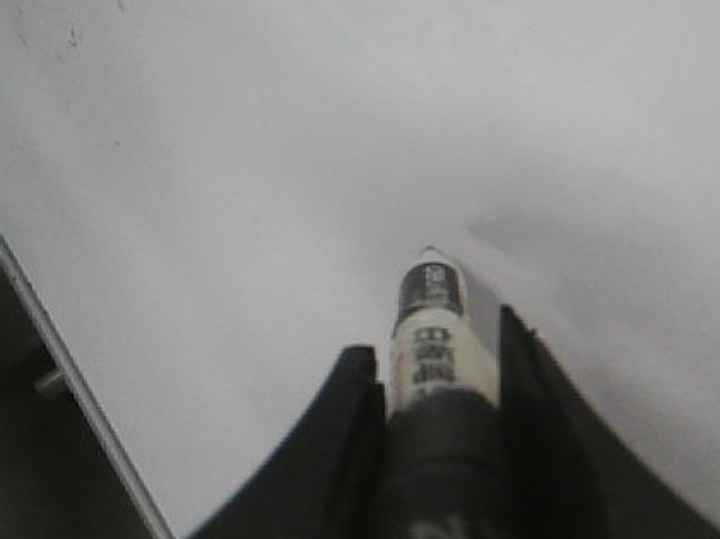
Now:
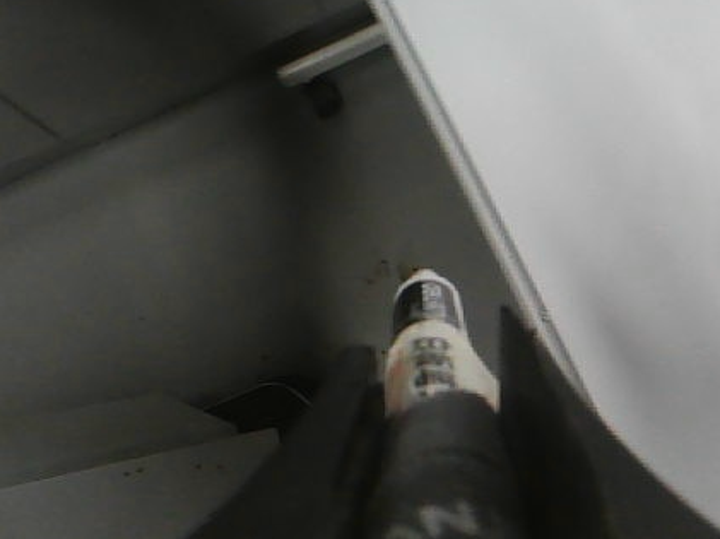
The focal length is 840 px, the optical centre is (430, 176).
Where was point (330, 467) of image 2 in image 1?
on the gripper
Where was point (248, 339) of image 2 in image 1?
out of view
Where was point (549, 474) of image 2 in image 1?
on the gripper
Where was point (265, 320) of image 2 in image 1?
out of view
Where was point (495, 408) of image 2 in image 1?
on the gripper
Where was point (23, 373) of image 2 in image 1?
out of view
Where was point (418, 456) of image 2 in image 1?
on the gripper
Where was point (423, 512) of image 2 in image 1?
on the gripper
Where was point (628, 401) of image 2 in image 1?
out of view
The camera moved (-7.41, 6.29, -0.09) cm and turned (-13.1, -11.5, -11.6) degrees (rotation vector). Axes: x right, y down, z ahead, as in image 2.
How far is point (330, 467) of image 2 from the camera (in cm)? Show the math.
Match in image 1: it moves with the camera, so can't triangulate
Depth by eye ≈ 8.1 cm
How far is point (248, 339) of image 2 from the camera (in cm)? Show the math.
Match in image 1: out of view, so can't triangulate
Depth by eye ≈ 118.9 cm
